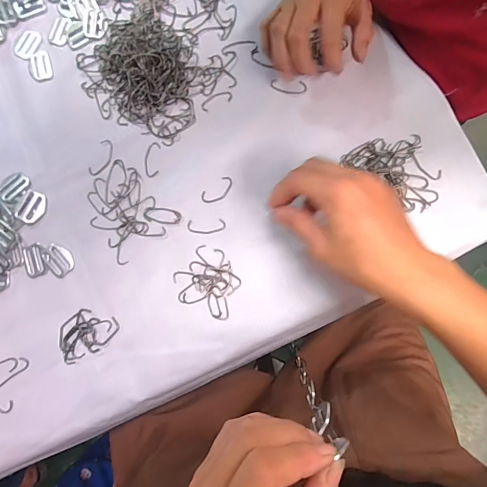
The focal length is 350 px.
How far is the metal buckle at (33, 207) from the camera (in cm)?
34.9
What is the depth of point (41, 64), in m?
0.375
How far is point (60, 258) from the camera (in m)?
0.340
